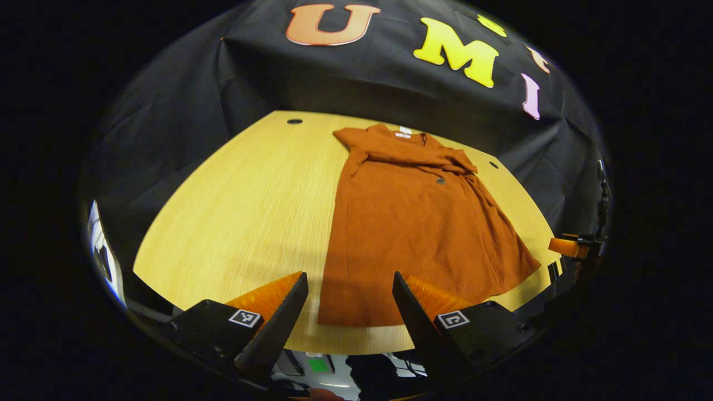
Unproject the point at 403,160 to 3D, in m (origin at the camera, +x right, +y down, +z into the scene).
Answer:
(0.113, -0.116, 0.400)

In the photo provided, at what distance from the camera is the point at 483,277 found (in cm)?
20.5

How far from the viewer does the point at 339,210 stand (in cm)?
27.3

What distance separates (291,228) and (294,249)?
0.120 ft

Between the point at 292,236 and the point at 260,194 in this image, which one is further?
the point at 260,194

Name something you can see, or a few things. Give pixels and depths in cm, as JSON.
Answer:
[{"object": "rust-orange garment", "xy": [415, 223], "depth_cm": 27.6}, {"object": "wooden table", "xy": [245, 201], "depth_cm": 25.0}]

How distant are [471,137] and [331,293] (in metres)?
0.856

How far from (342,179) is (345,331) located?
27.7 centimetres

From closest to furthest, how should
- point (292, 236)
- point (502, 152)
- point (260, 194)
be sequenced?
1. point (292, 236)
2. point (260, 194)
3. point (502, 152)

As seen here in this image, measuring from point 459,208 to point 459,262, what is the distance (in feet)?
0.445

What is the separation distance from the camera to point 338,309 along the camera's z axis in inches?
6.42

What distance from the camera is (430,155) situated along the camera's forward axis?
432 mm

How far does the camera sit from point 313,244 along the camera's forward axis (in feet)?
0.728

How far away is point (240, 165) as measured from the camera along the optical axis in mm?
315

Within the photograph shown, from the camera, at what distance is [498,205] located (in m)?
0.392

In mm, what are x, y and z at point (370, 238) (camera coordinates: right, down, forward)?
(21, 55, 242)

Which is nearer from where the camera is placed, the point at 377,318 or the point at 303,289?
the point at 303,289

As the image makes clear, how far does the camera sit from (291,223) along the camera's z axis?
240 millimetres
